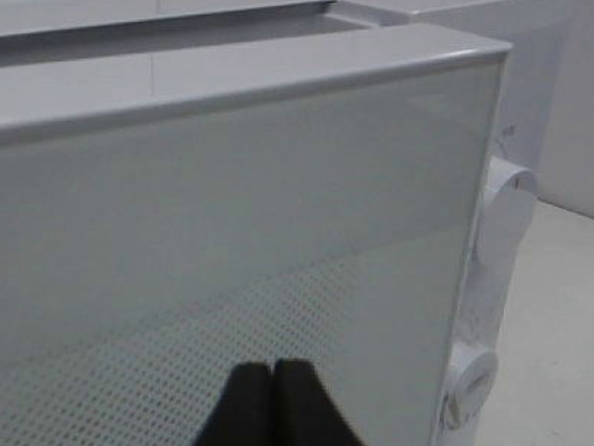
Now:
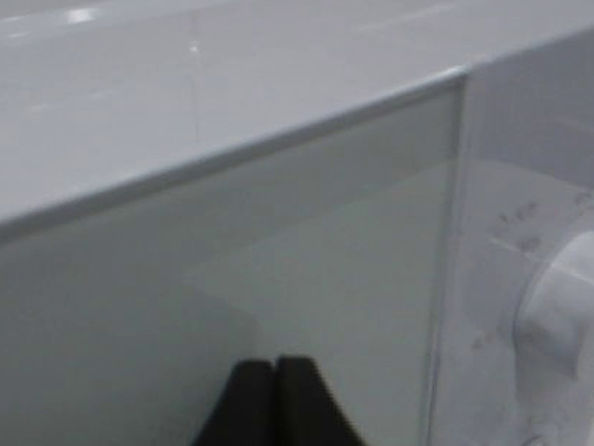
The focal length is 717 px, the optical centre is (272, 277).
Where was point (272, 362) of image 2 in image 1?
moved
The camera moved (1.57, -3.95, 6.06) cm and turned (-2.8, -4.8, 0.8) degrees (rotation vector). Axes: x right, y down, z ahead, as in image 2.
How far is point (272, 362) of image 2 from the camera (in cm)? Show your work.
In image 1: it moved, so can't triangulate
Depth by eye ≈ 12.6 cm
